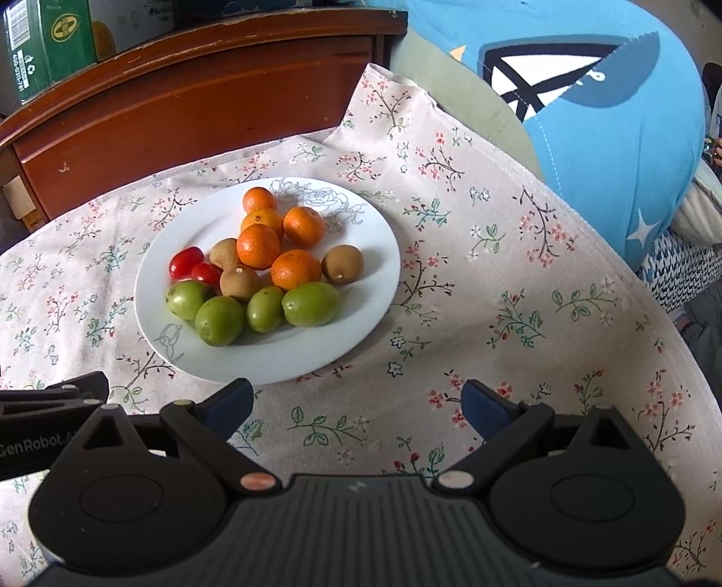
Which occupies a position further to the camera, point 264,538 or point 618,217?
point 618,217

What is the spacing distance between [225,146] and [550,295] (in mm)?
355

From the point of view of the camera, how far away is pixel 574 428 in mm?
74

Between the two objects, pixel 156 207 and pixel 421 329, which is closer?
pixel 421 329

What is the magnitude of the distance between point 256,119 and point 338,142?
100 mm

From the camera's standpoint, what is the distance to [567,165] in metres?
0.159

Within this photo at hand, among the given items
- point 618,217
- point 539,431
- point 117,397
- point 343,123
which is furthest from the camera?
point 343,123

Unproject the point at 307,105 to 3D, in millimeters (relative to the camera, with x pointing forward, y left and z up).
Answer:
(328, 55, 222)

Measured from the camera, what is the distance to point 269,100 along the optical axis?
0.307 metres

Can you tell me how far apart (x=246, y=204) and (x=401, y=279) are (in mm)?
143

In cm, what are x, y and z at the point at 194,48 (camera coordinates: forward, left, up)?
(21.8, 15.1, 23.8)

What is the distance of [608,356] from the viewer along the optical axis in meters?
0.171

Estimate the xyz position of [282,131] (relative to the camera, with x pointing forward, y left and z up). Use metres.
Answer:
(0.344, 0.085, 0.198)

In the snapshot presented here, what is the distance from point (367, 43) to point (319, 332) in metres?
0.311

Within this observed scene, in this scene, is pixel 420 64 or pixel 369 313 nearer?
pixel 369 313

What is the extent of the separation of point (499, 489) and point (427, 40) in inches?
13.57

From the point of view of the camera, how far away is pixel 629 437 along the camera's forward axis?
6.0cm

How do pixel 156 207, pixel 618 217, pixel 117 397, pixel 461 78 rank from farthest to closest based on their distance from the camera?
pixel 156 207 > pixel 461 78 > pixel 117 397 > pixel 618 217

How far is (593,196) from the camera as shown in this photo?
151 mm

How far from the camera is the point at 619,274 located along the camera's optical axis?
15.4 centimetres

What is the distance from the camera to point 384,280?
0.233 metres

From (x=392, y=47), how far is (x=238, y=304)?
333 mm

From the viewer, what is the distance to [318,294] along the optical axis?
0.659 ft
